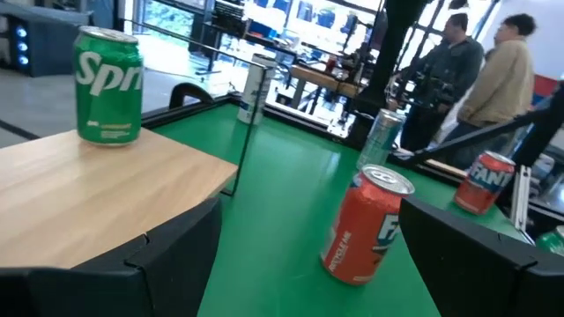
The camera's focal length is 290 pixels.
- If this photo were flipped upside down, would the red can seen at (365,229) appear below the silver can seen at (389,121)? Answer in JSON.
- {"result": "no"}
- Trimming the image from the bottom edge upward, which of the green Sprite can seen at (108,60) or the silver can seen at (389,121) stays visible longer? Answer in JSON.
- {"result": "the green Sprite can"}
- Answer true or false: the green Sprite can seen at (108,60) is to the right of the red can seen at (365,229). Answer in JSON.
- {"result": "false"}
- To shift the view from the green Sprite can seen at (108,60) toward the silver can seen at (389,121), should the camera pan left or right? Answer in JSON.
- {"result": "right"}
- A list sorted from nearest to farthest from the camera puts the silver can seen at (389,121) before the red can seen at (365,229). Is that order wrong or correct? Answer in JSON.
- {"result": "wrong"}
